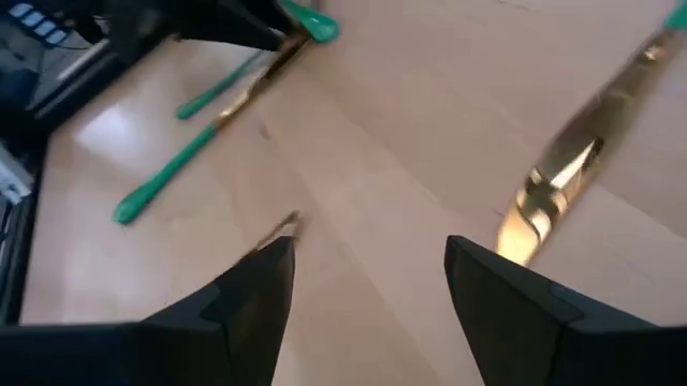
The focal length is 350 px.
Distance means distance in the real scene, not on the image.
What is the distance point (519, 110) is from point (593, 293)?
3.38 inches

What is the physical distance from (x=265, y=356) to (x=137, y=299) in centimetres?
17.8

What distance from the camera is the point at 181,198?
0.245 metres

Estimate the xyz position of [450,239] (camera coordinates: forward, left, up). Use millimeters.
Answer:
(106, -33, -14)

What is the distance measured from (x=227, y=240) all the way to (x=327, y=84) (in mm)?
121

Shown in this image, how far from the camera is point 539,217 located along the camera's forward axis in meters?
0.135

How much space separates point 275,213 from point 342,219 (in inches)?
1.74

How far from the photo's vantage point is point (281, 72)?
269 mm

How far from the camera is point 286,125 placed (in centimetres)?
23.4

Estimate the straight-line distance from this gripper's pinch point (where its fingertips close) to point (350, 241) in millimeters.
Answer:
59

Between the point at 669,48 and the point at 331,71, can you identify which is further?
the point at 331,71

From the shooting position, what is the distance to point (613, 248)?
0.120m

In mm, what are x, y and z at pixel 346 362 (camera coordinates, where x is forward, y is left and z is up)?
(140, -1, -68)

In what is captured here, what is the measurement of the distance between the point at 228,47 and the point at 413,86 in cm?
21.6

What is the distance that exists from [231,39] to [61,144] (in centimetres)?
27.7

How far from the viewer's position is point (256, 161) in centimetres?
22.9

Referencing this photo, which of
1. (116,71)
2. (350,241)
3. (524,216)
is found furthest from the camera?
(116,71)

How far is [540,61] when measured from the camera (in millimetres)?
171

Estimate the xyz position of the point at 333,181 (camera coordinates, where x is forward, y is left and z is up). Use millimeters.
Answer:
(191, 6, 6)

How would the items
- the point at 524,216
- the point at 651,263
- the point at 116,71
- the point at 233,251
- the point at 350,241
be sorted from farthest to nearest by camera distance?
the point at 116,71
the point at 233,251
the point at 350,241
the point at 524,216
the point at 651,263

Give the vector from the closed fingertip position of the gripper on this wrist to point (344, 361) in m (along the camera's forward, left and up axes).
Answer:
(0.032, 0.010, -0.050)

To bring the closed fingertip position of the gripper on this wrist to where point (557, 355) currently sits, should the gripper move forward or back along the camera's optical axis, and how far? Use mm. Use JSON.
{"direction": "back", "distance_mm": 48}

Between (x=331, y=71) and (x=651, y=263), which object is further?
(x=331, y=71)

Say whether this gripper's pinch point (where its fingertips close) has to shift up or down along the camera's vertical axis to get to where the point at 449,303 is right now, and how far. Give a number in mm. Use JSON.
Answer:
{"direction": "down", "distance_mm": 24}

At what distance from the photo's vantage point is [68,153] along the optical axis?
381 mm

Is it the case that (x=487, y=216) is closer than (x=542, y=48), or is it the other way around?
(x=487, y=216)

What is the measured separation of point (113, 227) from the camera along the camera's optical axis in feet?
0.872
